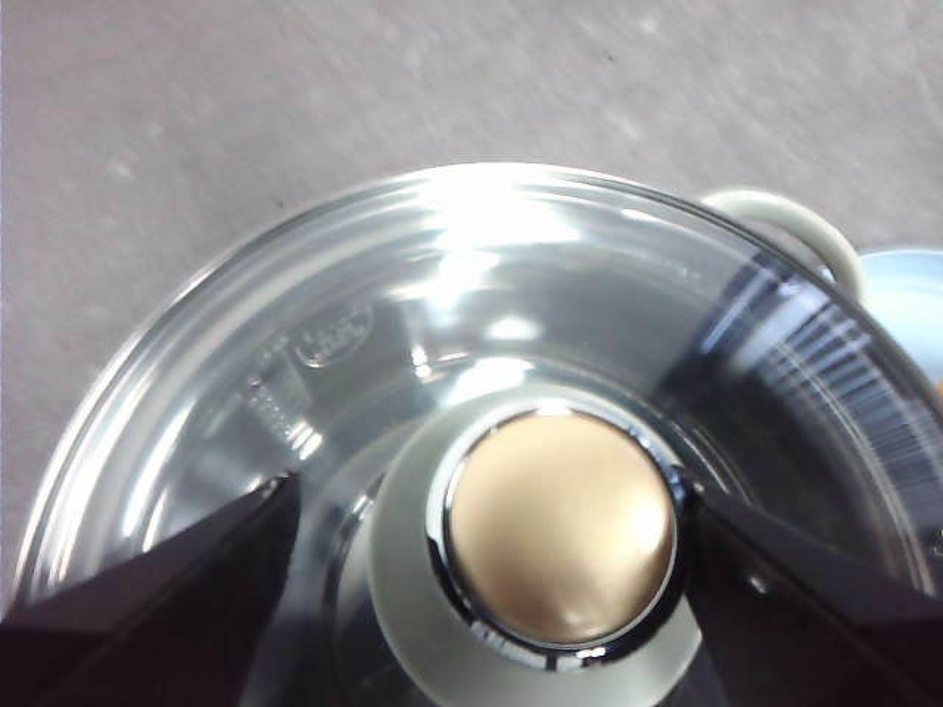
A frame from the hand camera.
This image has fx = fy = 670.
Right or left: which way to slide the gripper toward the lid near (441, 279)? Left
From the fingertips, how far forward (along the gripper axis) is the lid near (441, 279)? 10 centimetres
